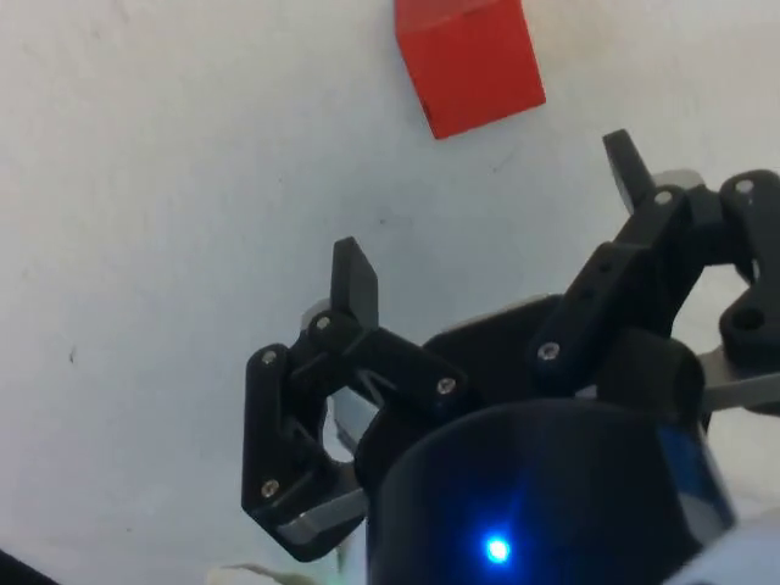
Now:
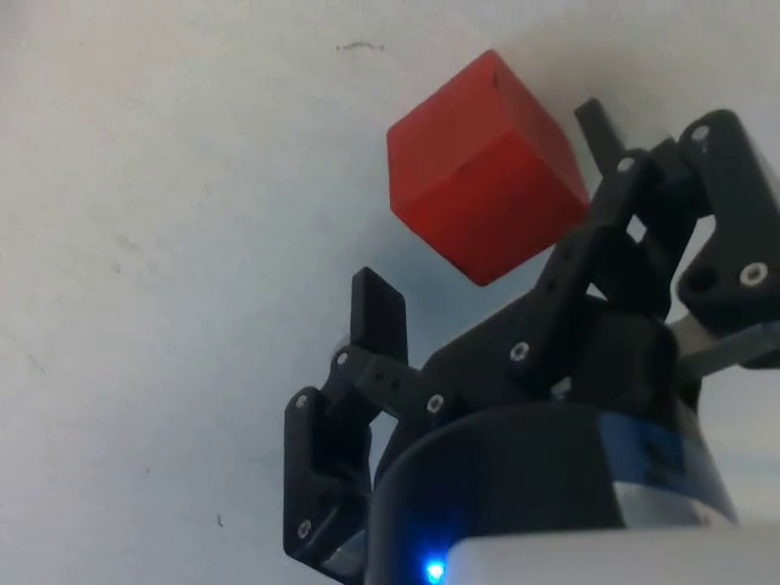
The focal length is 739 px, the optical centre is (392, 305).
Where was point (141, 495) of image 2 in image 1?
[5, 301]
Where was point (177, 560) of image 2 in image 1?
[7, 391]
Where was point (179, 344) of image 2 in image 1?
[122, 138]
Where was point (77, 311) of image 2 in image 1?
[37, 67]
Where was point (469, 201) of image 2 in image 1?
[463, 50]
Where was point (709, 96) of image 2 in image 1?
[642, 57]
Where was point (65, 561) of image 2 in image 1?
out of view
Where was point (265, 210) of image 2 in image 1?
[262, 25]
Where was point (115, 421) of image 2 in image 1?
[18, 204]
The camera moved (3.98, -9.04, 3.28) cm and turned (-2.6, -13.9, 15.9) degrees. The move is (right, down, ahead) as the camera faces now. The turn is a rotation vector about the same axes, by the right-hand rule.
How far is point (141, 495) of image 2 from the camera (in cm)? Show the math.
In image 1: (5, 301)
Lens distortion: small
Corrected for the turn = (5, 301) rotated by (2.6, 13.9, -15.9) degrees = (217, 343)
Shift in y = 343 - 495 = -152 px
Pixels from centre = 343 - 305 = 38 px
Depth = (focal length × move down - pixels from centre × move ahead) / shift = (739 × (-9.04) - 38 × 3.28) / (-152) = (-6680.56 - 124.64) / (-152) = -6805.2 / (-152) = 44.8 cm
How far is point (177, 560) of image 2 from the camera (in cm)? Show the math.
In image 1: (7, 391)
Lens distortion: small
Corrected for the turn = (7, 391) rotated by (2.6, 13.9, -15.9) degrees = (242, 421)
Shift in y = 421 - 560 = -139 px
Pixels from centre = 421 - 305 = 116 px
Depth = (focal length × move down - pixels from centre × move ahead) / shift = (739 × (-9.04) - 116 × 3.28) / (-139) = (-6680.56 - 380.48) / (-139) = -7061.04 / (-139) = 50.8 cm
